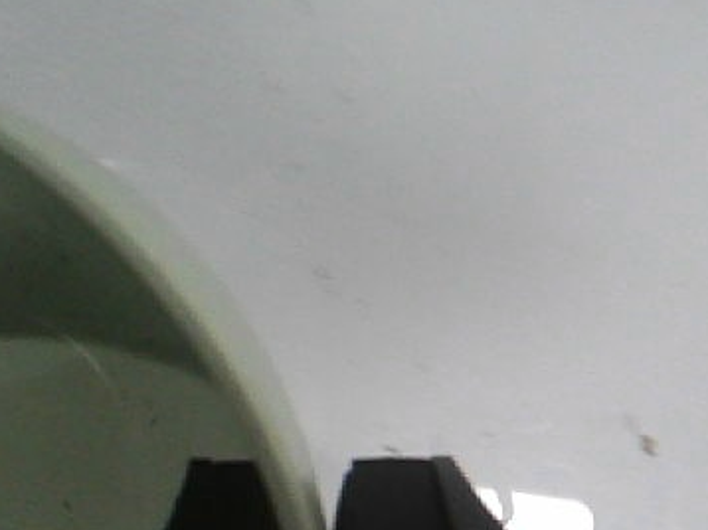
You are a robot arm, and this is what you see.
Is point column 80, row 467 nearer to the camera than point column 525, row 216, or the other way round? Point column 80, row 467
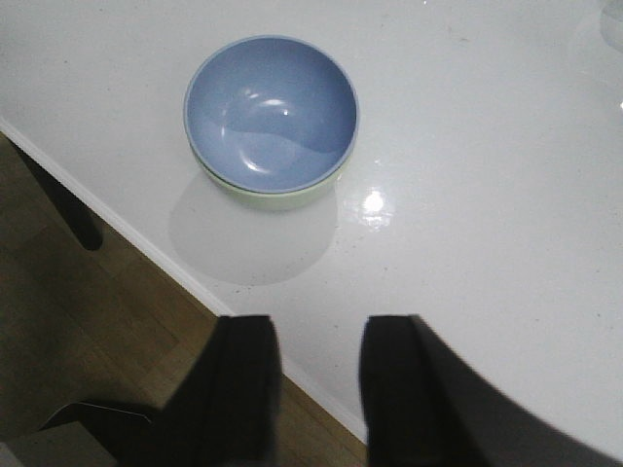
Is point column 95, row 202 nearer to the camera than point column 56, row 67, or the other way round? Point column 95, row 202
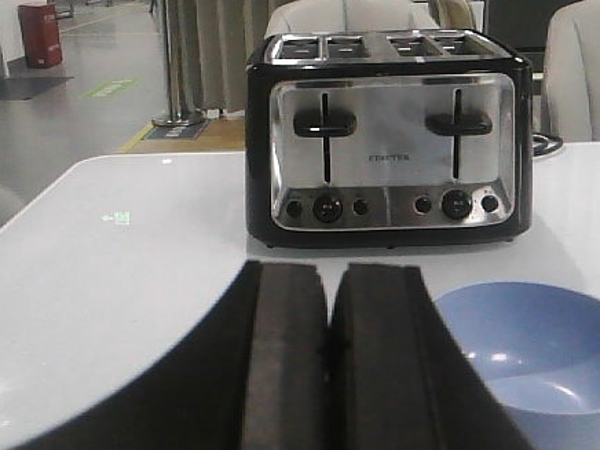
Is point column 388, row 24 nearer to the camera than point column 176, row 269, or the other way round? Point column 176, row 269
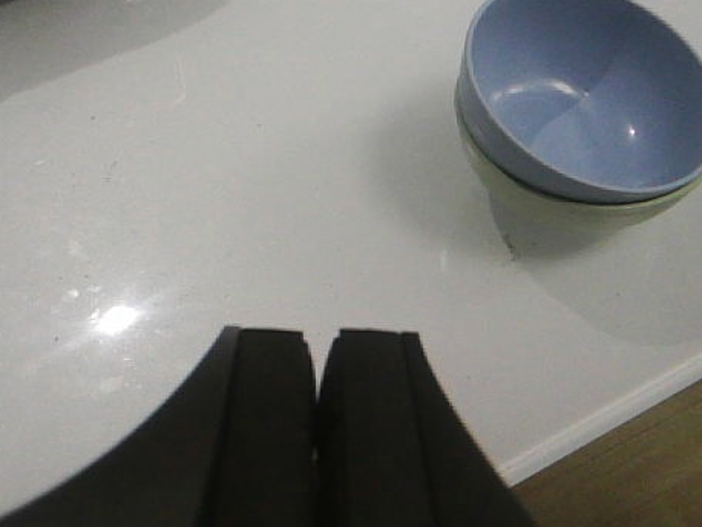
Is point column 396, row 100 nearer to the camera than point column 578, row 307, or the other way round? Point column 578, row 307
